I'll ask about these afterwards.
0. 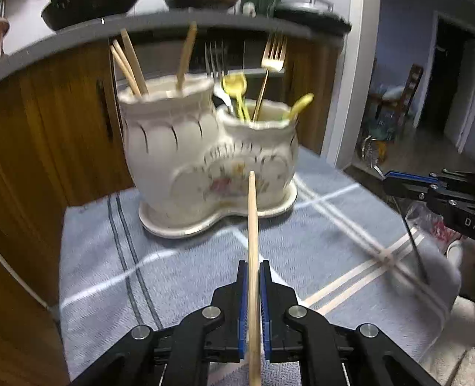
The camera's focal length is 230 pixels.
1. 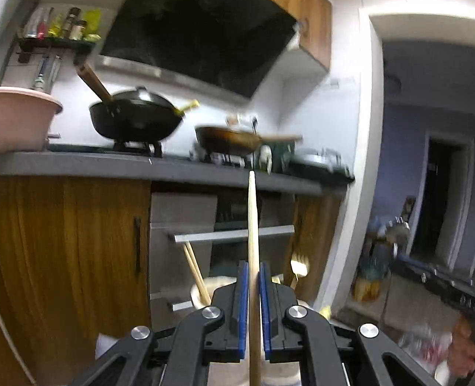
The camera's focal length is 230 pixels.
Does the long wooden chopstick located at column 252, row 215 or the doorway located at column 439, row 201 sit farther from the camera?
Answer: The doorway
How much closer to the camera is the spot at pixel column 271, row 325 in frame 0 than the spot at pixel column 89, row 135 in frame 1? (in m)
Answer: 0.772 m
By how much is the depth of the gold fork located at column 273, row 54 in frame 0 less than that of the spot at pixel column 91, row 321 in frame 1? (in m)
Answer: 0.195 m
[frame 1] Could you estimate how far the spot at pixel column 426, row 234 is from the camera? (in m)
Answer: 2.728 m
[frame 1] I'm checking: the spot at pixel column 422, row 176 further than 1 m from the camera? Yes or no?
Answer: Yes
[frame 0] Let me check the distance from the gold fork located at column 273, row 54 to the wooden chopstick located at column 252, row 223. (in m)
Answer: 0.223 m
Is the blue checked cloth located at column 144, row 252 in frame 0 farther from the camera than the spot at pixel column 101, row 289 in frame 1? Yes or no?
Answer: No
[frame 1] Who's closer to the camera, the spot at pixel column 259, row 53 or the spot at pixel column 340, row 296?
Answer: The spot at pixel column 259, row 53
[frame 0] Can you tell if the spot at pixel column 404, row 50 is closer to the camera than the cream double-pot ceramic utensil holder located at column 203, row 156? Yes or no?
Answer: No
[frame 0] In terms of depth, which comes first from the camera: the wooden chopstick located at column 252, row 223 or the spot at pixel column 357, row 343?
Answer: The spot at pixel column 357, row 343
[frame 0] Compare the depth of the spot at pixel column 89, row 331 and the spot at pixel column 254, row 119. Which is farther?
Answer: The spot at pixel column 254, row 119
